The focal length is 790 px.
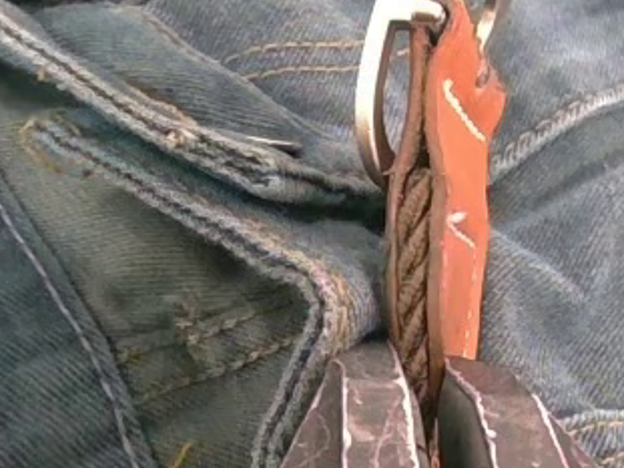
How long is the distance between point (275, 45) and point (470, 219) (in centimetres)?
7.3

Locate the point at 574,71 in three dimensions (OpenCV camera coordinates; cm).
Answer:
(5.8, -3.6, 17.2)

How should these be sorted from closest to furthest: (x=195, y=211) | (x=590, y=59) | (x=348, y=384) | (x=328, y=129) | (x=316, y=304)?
(x=348, y=384), (x=316, y=304), (x=195, y=211), (x=328, y=129), (x=590, y=59)

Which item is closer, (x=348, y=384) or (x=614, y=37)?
(x=348, y=384)

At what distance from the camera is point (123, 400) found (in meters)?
0.125

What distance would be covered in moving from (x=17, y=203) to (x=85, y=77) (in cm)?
2.5

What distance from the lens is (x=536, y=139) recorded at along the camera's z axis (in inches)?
6.38

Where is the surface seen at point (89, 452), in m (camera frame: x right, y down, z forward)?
(-0.034, 0.033, 0.120)

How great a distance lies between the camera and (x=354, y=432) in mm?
72

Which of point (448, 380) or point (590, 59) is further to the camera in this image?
point (590, 59)

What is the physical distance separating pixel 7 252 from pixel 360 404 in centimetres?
8.2

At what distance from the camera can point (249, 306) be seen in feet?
0.429

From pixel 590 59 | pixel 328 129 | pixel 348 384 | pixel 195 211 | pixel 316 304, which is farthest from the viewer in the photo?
pixel 590 59

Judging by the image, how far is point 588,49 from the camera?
0.176m

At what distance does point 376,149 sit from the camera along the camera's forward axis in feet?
0.346

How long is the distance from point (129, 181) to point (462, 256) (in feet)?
0.198

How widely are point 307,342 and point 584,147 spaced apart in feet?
0.290

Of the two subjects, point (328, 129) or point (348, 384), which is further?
point (328, 129)

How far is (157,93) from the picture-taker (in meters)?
0.141

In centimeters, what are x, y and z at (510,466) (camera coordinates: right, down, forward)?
(1.8, 2.1, 6.9)

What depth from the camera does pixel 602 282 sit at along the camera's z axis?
0.149 meters

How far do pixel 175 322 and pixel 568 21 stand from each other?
0.375ft

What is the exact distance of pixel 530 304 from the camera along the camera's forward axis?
0.471 ft
